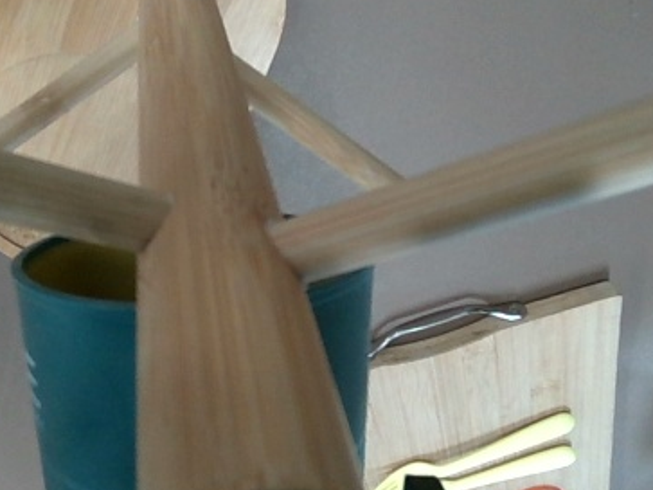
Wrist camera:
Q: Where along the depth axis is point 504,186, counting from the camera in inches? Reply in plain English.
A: I'd estimate 3.3 inches.
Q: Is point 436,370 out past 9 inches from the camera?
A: yes
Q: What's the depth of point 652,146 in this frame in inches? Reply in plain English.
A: Its depth is about 3.1 inches.
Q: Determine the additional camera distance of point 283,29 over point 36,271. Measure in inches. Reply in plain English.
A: My estimate is 7.6 inches.
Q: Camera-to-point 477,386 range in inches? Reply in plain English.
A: It's roughly 19.4 inches from the lens.
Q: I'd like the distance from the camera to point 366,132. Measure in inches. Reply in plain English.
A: I'd estimate 14.8 inches.
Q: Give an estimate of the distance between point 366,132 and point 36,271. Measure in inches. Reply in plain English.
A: Looks like 10.3 inches.
